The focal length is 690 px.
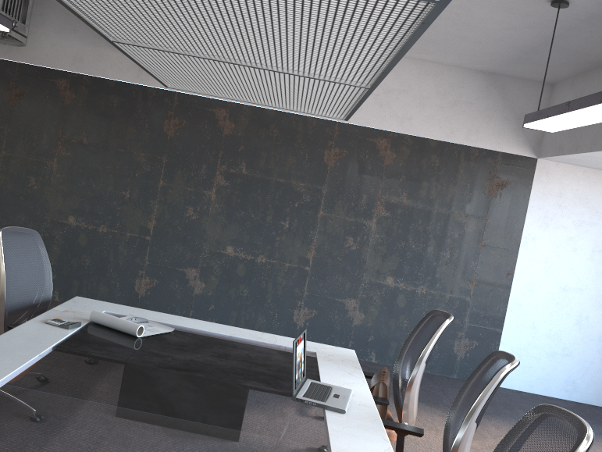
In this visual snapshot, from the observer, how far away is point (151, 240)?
7.63m

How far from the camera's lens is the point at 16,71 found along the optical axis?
7500 mm

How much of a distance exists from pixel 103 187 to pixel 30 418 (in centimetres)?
538

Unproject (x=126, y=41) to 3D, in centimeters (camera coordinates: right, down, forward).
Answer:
(-87, -92, 342)

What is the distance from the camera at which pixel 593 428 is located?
6.83 metres

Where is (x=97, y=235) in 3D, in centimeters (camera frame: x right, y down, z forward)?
(-227, 10, 762)

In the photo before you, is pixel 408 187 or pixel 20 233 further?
pixel 408 187

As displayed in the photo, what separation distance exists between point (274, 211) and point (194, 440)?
16.9ft

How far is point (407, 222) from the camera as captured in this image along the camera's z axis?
25.1 ft

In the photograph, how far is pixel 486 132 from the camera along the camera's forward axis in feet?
25.0

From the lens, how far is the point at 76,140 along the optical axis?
7554 mm

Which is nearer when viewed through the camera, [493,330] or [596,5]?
[596,5]

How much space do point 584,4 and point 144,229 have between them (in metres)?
4.89

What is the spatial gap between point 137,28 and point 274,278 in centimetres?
485

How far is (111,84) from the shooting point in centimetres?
753

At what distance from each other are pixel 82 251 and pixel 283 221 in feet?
7.46

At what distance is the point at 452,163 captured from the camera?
763 centimetres

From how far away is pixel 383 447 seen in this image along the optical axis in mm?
2908

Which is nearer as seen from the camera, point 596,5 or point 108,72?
point 596,5

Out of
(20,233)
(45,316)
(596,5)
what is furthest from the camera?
(596,5)

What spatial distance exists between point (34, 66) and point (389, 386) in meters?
5.53

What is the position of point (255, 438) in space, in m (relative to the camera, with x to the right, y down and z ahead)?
(-0.18, 0.83, 2.73)

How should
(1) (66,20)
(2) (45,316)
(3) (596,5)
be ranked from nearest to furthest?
(2) (45,316)
(3) (596,5)
(1) (66,20)
